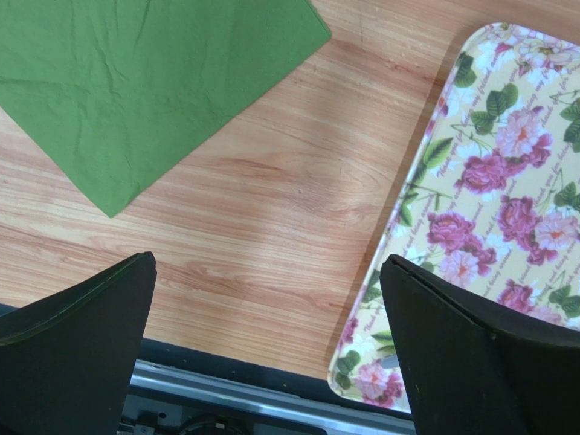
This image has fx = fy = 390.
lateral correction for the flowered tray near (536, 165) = right
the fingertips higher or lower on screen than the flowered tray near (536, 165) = lower
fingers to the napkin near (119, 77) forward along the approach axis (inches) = 6.0
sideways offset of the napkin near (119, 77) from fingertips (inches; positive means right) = -3.8
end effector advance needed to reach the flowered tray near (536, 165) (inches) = 4.8
